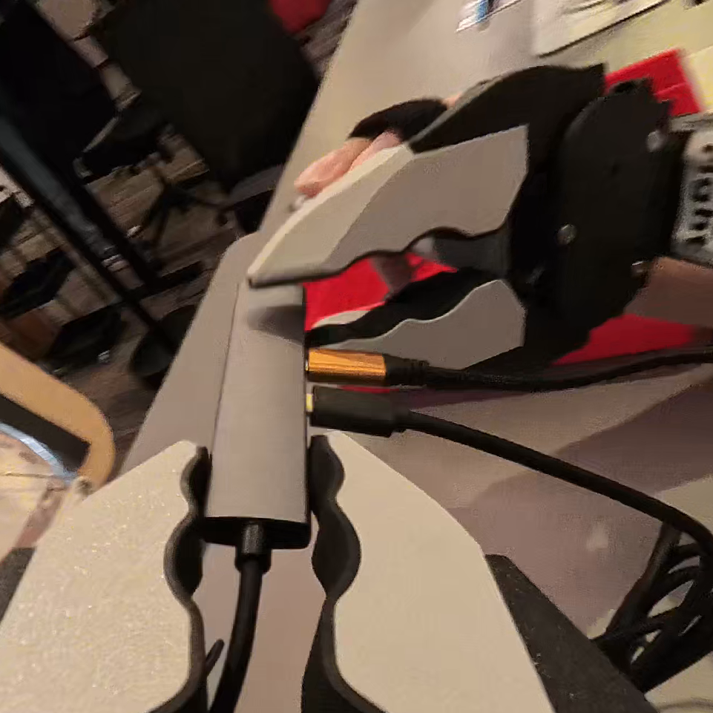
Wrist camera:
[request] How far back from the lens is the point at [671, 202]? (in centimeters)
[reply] 23.9
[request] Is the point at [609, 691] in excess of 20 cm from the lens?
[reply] no
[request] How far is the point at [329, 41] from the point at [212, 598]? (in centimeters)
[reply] 426.4
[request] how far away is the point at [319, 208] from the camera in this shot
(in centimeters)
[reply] 17.7
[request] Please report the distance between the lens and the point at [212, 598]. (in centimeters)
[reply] 45.9
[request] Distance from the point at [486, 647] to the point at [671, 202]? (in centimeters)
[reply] 20.5
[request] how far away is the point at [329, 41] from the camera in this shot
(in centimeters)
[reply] 418.8
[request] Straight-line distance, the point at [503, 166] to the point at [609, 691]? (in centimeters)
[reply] 15.9
